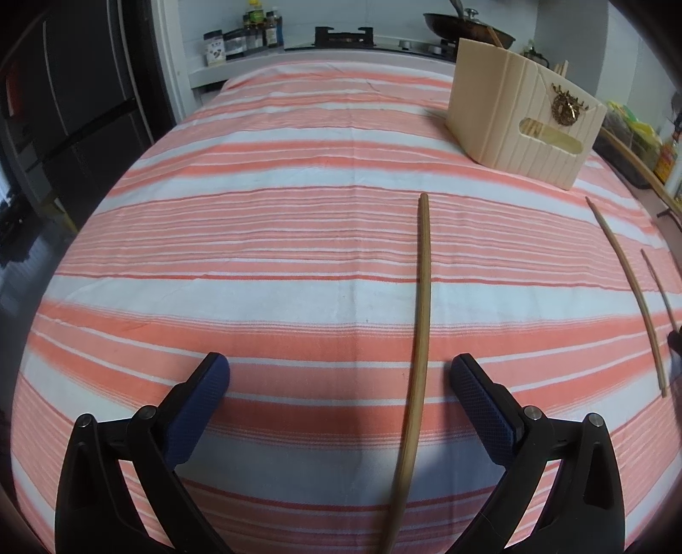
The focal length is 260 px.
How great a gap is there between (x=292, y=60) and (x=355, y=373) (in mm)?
659

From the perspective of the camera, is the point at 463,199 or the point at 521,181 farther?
the point at 521,181

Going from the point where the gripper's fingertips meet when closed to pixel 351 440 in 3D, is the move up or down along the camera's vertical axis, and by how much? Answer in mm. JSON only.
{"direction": "down", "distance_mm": 28}

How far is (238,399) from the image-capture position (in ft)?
0.326

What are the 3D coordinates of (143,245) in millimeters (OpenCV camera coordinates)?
(-144, -27, 154)

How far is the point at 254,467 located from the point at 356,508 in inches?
1.70

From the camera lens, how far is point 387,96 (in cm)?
33.0

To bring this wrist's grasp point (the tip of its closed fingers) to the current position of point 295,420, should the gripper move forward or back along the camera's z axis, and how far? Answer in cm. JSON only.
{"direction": "back", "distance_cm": 3.5}

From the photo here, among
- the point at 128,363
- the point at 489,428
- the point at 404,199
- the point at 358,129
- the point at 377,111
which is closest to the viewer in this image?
the point at 489,428

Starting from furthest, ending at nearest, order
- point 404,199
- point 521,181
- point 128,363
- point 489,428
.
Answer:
point 521,181 > point 404,199 > point 128,363 > point 489,428

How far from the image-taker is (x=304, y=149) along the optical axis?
0.216m

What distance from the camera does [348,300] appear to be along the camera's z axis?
128 mm

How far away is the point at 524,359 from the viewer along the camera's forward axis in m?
0.107

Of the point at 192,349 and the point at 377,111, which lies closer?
the point at 192,349

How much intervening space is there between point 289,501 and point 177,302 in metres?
0.115

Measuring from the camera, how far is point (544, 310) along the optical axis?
12.2cm

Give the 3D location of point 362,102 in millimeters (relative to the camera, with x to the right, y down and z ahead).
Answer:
(34, -251, 305)

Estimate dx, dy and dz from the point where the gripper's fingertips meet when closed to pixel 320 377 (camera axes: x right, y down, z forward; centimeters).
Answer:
(-0.7, 0.6, -2.4)

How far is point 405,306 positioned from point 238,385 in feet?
0.285

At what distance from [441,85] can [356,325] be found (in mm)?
565

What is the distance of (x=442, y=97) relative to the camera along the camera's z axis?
13.98 inches

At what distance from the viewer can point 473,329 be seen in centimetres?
11.8

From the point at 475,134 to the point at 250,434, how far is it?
289mm

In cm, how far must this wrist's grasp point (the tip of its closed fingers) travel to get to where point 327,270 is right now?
4.2

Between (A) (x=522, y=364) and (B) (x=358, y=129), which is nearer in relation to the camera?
(A) (x=522, y=364)

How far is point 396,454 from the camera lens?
0.284 ft

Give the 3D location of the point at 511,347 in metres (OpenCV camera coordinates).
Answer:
(0.088, 0.034, 0.111)
